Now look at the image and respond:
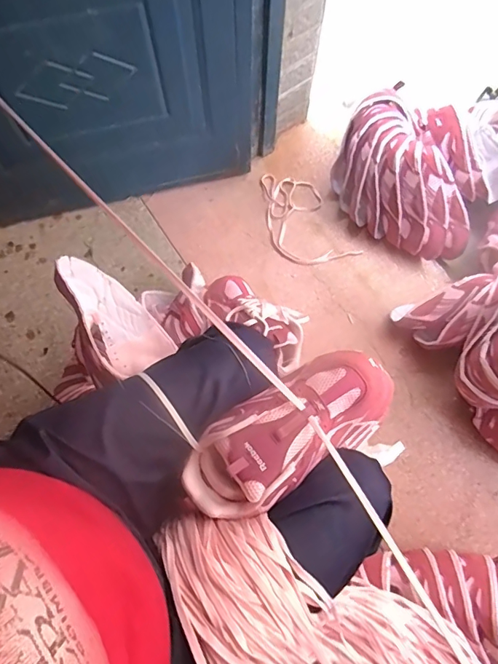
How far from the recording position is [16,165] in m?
0.93

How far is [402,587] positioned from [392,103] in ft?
3.44

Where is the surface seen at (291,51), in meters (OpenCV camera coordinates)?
(0.096, -0.631, 1.019)

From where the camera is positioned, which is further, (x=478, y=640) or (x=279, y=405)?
(x=478, y=640)

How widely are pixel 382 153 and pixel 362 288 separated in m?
0.31

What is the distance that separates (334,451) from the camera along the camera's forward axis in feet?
1.72

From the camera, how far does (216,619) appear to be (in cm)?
42.9

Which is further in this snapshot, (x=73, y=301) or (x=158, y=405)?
(x=73, y=301)

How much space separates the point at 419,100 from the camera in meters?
1.39

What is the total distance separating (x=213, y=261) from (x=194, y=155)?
24.0 cm

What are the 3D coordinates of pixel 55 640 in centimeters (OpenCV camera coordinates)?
(-10.0, 15.9, 23.4)

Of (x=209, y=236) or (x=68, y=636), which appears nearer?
(x=68, y=636)

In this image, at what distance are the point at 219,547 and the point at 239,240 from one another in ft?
2.50

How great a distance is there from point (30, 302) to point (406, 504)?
3.083 feet

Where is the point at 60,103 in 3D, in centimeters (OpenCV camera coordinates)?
(-34.6, -41.9, 83.0)

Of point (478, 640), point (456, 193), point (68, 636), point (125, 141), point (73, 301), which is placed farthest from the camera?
point (456, 193)

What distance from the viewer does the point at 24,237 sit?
1.10m

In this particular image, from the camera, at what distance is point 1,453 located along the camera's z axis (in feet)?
1.65

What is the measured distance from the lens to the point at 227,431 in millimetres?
482

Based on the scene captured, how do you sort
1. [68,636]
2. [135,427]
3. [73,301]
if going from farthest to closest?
[73,301], [135,427], [68,636]

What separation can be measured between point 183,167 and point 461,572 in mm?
985

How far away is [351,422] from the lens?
1.802ft

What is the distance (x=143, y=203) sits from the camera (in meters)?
1.11
